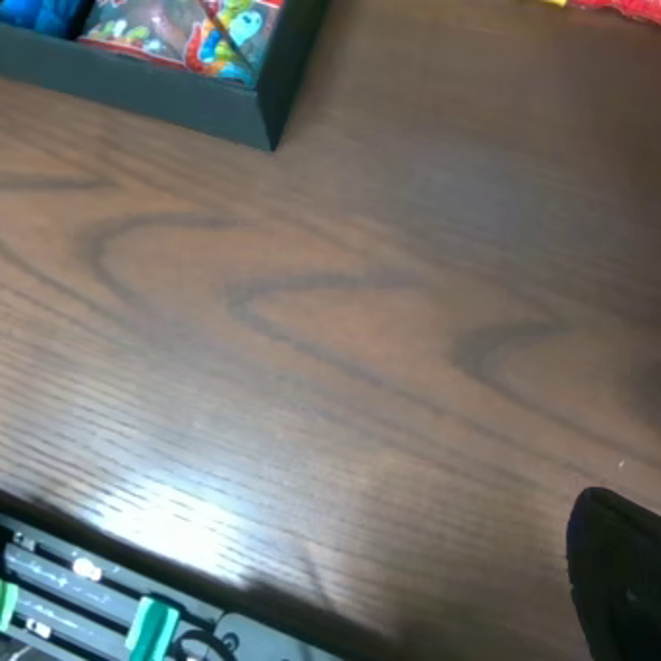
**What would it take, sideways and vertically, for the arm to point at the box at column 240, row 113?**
In its own frame, the gripper should go toward the box by 0.4 inches left and 1.0 inches up.

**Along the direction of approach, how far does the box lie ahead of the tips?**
Measured along the approach axis, the fingertips are short of the box by 11.3 inches.

